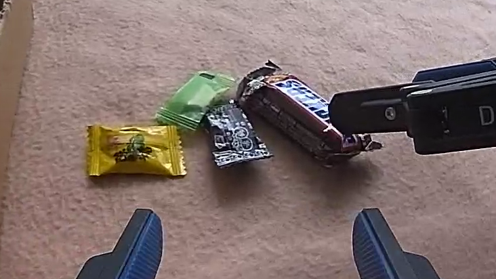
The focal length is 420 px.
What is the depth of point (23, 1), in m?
0.199
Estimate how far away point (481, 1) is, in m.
0.384
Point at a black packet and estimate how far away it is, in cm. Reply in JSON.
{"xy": [235, 134], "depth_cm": 20.6}
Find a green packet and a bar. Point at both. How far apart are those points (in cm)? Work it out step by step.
Green packet: at (196, 97), depth ≈ 22.2 cm
Bar: at (299, 113), depth ≈ 21.3 cm
Gap in the image plane ≈ 5.5 cm
Depth gap = 22.2 - 21.3 = 0.9 cm
Distance = √(gap in the image plane² + depth gap²) = √(5.5² + 0.9²) = 5.6 cm
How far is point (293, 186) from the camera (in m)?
0.204
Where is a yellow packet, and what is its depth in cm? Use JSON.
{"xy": [135, 149], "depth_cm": 19.1}
